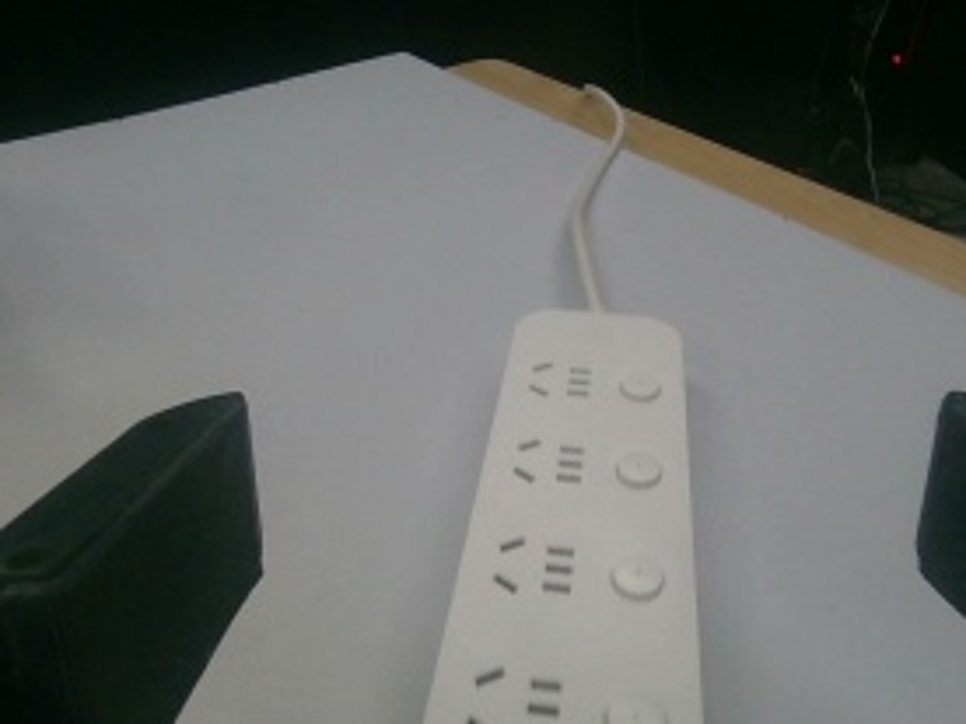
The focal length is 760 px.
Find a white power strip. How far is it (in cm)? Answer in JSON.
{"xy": [565, 690], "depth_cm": 18.6}
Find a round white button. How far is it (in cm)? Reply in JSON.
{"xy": [635, 718], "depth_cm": 17.8}
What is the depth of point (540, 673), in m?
0.189
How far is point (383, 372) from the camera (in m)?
0.328
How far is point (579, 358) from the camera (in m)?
0.287
